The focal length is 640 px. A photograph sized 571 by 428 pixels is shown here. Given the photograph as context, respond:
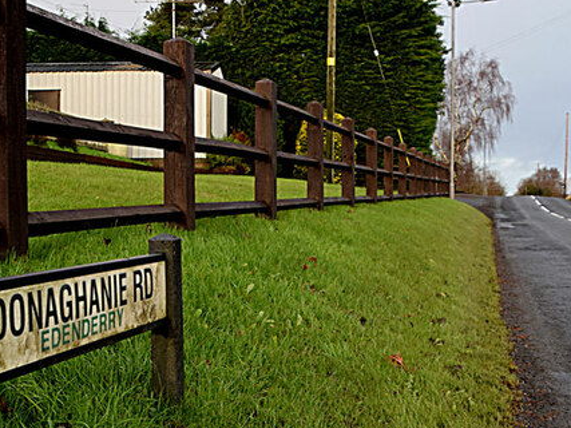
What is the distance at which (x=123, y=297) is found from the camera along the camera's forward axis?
7.63 feet

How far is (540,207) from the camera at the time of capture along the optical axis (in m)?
33.5

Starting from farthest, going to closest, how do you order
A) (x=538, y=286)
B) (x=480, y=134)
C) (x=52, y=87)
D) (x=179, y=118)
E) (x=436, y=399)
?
(x=480, y=134)
(x=52, y=87)
(x=538, y=286)
(x=179, y=118)
(x=436, y=399)

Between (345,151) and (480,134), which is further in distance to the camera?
(480,134)

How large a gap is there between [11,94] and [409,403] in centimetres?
271

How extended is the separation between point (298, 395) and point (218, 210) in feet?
10.7

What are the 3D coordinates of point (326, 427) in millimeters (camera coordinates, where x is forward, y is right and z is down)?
(2789, 184, 947)

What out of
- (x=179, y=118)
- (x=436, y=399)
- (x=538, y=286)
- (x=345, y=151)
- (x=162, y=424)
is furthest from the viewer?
(x=345, y=151)

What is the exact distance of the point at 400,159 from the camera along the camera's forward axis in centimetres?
1817

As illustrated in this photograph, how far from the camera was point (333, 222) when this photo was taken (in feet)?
25.9

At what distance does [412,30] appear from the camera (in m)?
34.7

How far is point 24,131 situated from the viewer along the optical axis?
385 centimetres

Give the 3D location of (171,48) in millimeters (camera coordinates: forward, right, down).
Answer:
(5391, -892, -1316)

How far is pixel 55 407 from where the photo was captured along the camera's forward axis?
7.92ft

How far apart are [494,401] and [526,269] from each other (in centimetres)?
702

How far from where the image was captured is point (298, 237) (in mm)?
6052

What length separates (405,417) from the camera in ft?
9.91

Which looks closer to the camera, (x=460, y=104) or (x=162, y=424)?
(x=162, y=424)

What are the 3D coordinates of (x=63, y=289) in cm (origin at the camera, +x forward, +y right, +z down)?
(204, -67, 23)

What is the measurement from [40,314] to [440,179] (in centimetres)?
2870

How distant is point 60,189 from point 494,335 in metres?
5.92

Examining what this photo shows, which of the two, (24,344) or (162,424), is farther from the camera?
(162,424)

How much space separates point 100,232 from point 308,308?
5.52 ft
